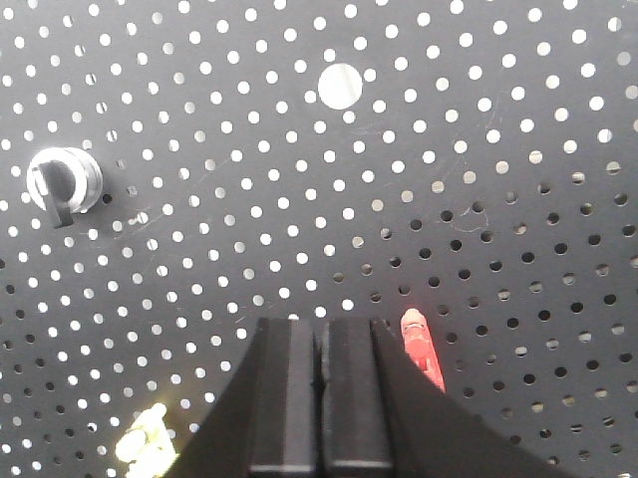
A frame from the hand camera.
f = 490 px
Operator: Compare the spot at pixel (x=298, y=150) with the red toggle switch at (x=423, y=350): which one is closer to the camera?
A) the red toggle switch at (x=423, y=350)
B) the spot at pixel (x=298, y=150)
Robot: A
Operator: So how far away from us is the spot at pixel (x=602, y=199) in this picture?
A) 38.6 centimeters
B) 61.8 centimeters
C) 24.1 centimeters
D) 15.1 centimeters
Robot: C
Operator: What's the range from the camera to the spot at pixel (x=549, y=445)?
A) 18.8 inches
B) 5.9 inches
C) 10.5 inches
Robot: C
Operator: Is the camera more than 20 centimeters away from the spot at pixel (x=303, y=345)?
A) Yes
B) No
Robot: B
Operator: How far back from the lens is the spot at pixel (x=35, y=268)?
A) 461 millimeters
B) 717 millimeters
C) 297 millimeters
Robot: C
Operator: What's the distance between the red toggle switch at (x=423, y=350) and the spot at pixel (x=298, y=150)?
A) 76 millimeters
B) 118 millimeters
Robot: B
